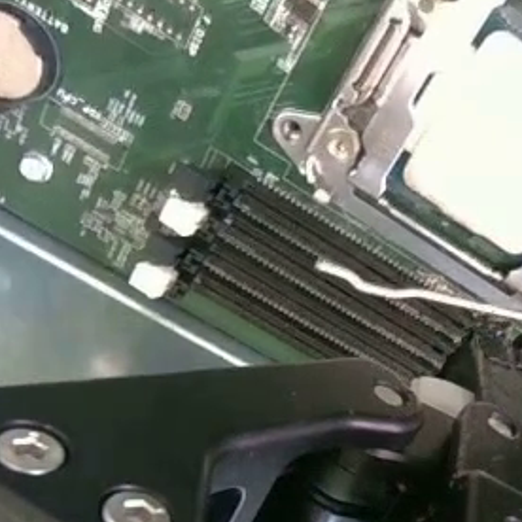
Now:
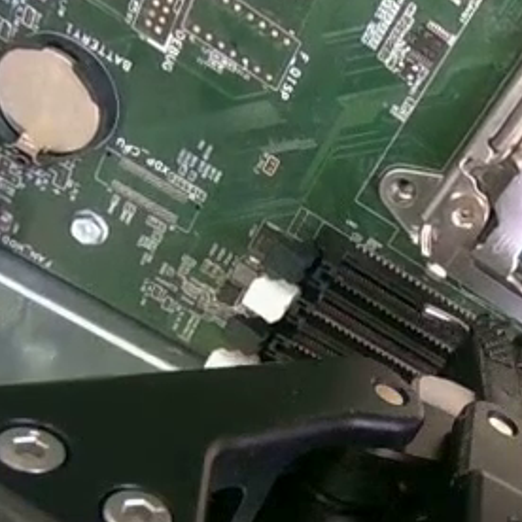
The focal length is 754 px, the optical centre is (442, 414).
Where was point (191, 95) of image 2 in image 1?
[118, 52]
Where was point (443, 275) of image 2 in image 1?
[327, 200]
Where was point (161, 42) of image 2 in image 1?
[91, 9]
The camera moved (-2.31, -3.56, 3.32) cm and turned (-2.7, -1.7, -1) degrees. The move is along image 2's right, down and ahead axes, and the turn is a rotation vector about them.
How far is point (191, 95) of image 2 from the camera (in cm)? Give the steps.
In image 1: (118, 52)
Lens distortion: too large to triangulate
Estimated depth: about 14.5 cm
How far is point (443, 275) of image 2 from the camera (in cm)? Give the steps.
In image 1: (327, 200)
Lens distortion: small
Without the rotation = (327, 200) rotated by (2.7, 1.7, 1) degrees = (352, 160)
Disparity in y = 160 - 275 = -115 px
Pixels from centre = 160 - 414 = -254 px
Depth = (focal length * move down - pixels from centre * move ahead) / disparity = (754 * (-3.56) - (-254) * 3.32) / (-115) = (-2684.24 - (-843.28)) / (-115) = -1840.96 / (-115) = 16.0 cm
